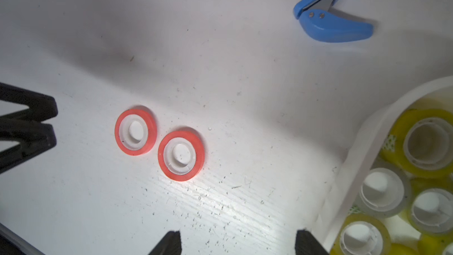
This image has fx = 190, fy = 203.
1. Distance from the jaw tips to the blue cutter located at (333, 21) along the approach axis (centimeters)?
about 12.5 centimeters
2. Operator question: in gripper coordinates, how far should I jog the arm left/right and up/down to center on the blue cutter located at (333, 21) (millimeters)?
right by 83 millimeters, then up by 95 millimeters
